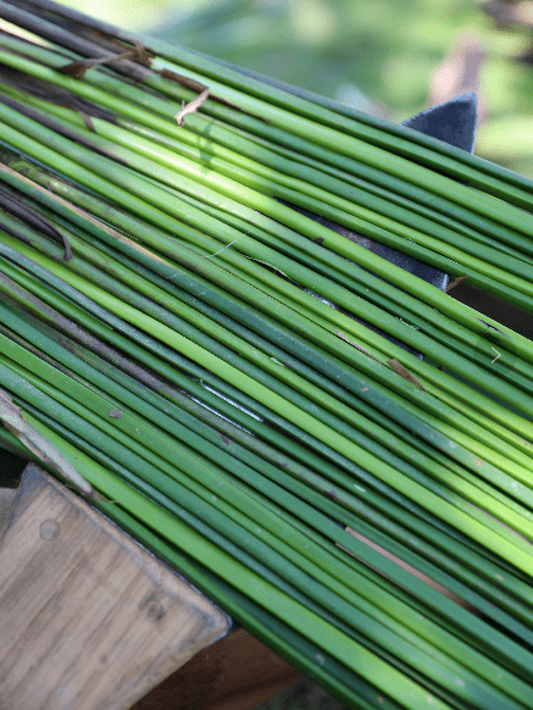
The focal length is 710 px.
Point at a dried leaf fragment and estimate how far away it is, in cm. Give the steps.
Pixel: (94, 62)
Opposite edges: (60, 71), (146, 51)
Size in the image = √((146 − 60)² + (71 − 51)²) = 88 px
Physical size ≈ 5.0 cm
Depth = focal length × physical size ÷ size in the image = 710 × 5.0 ÷ 88 = 40.3 cm
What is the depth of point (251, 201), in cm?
38.3
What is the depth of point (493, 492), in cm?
34.2
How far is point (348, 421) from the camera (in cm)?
35.1
